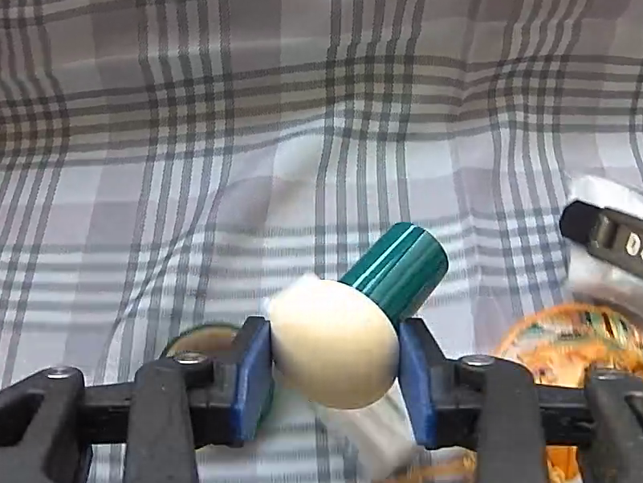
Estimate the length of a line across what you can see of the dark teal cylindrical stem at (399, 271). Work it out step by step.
Real span ~ 2.1 cm
Edge pixels: (371, 244), (427, 297)
Span in the image = sqrt((427 - 371)**2 + (297 - 244)**2) = 77 px
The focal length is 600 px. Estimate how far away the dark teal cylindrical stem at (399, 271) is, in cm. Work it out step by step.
Distance from the camera = focal length * real span / span in the image = 600 * 2.1 / 77 = 16.4 cm
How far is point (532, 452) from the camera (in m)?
0.07
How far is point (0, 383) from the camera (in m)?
0.23
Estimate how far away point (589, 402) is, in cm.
9.0
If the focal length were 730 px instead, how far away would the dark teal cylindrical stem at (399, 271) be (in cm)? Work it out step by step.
Distance from the camera = focal length * real span / span in the image = 730 * 2.1 / 77 = 19.9 cm
